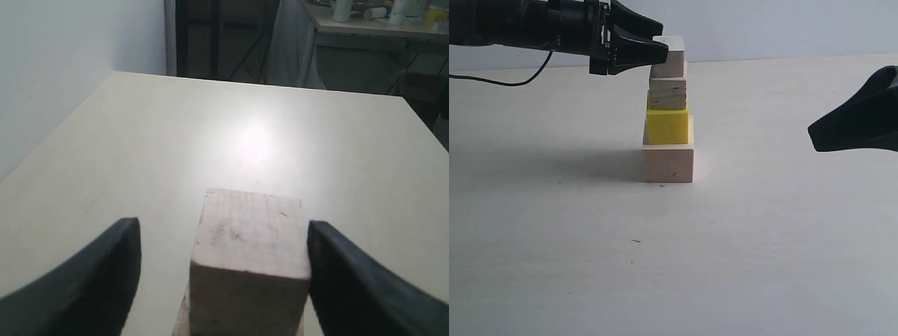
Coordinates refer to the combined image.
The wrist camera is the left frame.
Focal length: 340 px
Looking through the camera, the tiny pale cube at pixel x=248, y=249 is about 11.1 centimeters away.
